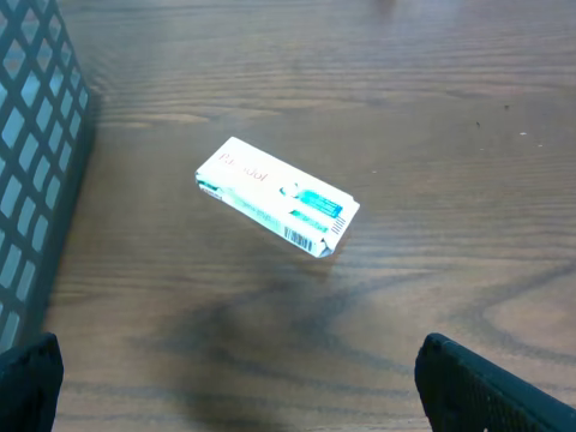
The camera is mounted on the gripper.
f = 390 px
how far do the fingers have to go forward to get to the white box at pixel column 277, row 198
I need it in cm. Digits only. 21.3
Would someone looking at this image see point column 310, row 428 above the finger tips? no
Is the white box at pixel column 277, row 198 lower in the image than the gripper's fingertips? no
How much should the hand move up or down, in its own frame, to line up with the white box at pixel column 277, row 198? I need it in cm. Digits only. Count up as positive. -5.1
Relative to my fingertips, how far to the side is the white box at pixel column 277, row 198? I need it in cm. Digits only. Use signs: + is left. -3.0
